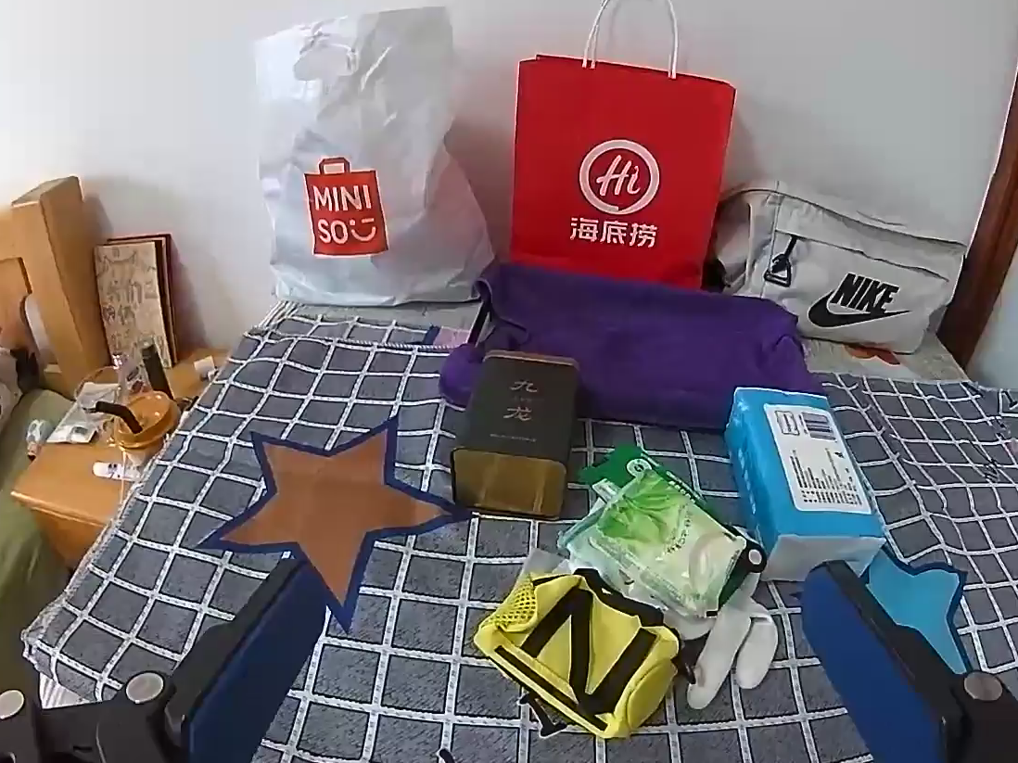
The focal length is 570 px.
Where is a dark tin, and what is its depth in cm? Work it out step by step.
Pixel: (518, 434)
Edge pixels: (463, 424), (571, 443)
Apparent size = sqrt((571 - 463)**2 + (443 - 424)**2) = 110 px
True size ~ 7.5 cm
Distance = focal length * true size / apparent size = 570 * 7.5 / 110 = 38.9 cm
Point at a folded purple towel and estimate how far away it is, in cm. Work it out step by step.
Pixel: (646, 340)
Edge pixels: (470, 333), (808, 370)
Apparent size = sqrt((808 - 470)**2 + (370 - 333)**2) = 340 px
True size ~ 34.4 cm
Distance = focal length * true size / apparent size = 570 * 34.4 / 340 = 57.7 cm
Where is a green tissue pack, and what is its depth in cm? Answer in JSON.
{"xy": [655, 537], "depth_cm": 30.0}
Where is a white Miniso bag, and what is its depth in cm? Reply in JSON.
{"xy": [360, 165], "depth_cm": 47.6}
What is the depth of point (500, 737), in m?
0.271
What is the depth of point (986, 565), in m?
0.387
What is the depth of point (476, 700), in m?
0.288
